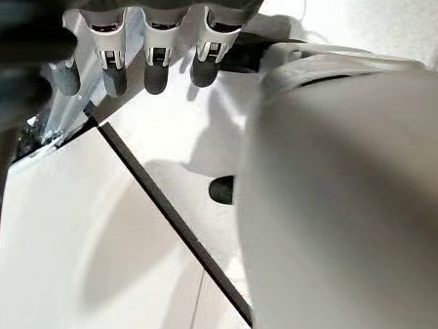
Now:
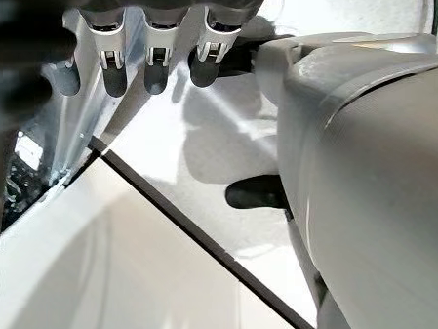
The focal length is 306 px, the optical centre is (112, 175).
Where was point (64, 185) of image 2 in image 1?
[56, 146]
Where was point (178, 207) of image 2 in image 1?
[162, 190]
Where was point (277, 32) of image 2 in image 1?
[290, 36]
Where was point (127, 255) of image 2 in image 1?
[103, 223]
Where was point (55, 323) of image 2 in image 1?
[23, 268]
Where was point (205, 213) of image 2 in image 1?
[186, 201]
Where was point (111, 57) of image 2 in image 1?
on the gripper
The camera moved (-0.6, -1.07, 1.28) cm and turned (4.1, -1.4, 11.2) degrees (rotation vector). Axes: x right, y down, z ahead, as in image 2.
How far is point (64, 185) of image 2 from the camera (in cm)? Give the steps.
In image 1: (56, 146)
Lens distortion: small
Without the rotation = (56, 146) rotated by (-4.1, 1.4, -11.2) degrees = (61, 179)
Shift in y = 179 - 185 = -6 px, too small to triangulate
Depth ≈ 49.4 cm
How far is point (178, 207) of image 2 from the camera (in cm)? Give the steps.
In image 1: (162, 190)
Lens distortion: small
Without the rotation = (162, 190) rotated by (-4.1, 1.4, -11.2) degrees = (174, 201)
Shift in y = 201 - 207 = -6 px, too small to triangulate
Depth ≈ 69.7 cm
